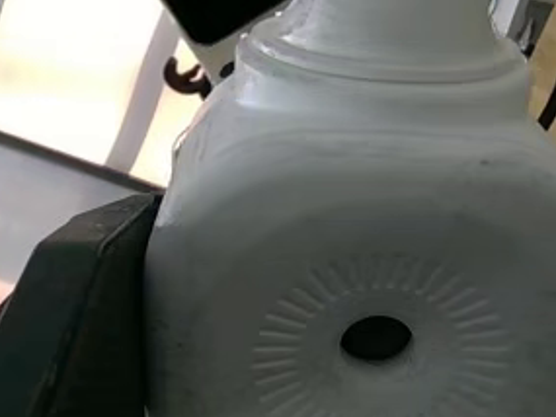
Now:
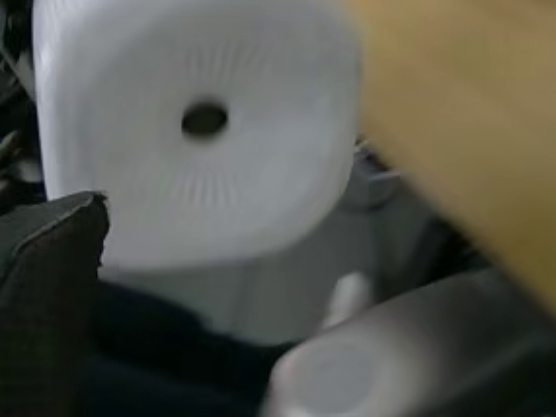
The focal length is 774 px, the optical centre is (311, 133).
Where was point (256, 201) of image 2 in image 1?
moved
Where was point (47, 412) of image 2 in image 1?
on the gripper
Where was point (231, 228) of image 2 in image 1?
moved
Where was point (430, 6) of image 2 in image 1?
out of view
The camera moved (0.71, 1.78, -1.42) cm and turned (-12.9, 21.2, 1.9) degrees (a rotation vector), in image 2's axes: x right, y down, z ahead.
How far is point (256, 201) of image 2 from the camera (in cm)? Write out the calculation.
Same point in image 1: it moved, so can't triangulate
Estimated depth ≈ 16.2 cm
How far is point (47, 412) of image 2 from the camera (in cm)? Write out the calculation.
Same point in image 1: it moves with the camera, so can't triangulate
Estimated depth ≈ 7.8 cm
